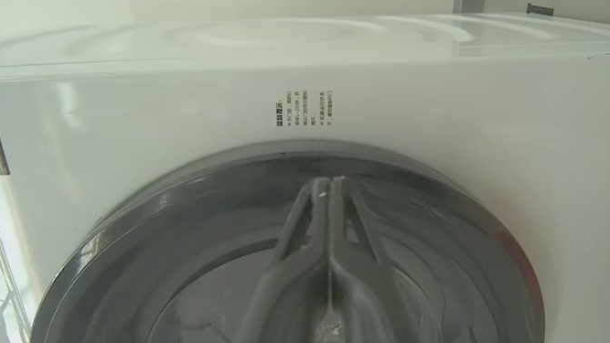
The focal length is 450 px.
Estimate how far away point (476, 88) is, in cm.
39.7
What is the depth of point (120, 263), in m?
0.384
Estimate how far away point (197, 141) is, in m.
0.380
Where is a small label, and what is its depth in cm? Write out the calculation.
Pixel: (306, 105)
Opposite edges: (274, 107), (334, 107)
Apparent span = 334 - 274 = 60 px
Physical span ≈ 5.0 cm
Distance = focal length * physical span / apparent span = 450 * 5.0 / 60 = 37.5 cm
